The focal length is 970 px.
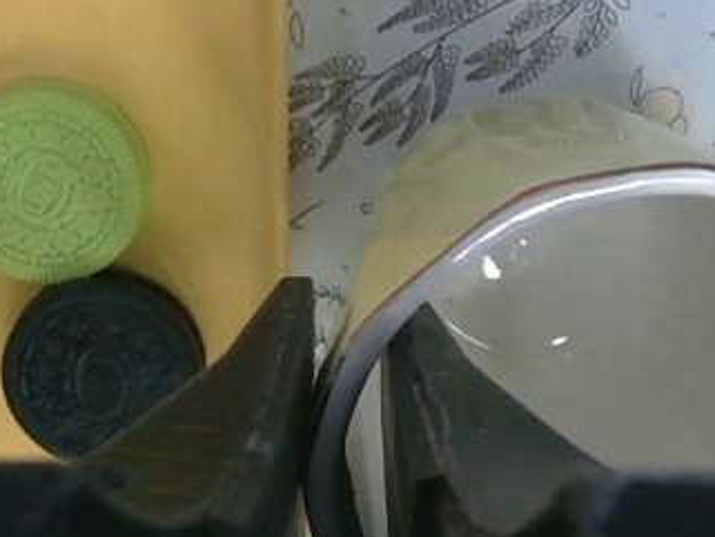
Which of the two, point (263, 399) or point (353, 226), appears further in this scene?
point (353, 226)

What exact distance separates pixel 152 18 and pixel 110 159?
3.2 cm

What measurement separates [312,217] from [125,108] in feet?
0.159

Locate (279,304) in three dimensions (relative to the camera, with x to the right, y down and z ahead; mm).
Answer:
(-11, 5, 131)

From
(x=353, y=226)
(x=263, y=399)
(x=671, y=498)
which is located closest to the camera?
(x=671, y=498)

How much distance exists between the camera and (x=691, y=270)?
0.181m

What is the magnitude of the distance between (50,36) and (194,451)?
150 mm

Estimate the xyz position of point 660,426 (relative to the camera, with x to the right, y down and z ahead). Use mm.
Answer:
(57, 29, 184)

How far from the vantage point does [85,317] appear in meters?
0.215

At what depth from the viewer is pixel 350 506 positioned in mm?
120

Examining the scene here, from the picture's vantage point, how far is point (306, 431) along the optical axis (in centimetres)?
11.4

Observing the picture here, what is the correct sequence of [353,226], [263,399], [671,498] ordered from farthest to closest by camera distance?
[353,226], [263,399], [671,498]

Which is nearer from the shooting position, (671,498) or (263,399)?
(671,498)

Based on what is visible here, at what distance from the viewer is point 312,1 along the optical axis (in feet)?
0.676

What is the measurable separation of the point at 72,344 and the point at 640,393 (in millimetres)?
122

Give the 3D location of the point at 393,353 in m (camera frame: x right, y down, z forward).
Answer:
(0.004, 0.010, 0.117)

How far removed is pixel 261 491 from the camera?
0.084 m

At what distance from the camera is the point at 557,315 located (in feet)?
0.651

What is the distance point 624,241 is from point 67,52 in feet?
0.409

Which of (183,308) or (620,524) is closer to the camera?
(620,524)

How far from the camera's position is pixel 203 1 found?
0.668 ft

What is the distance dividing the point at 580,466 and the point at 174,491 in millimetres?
33

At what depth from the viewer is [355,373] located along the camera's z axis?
114mm
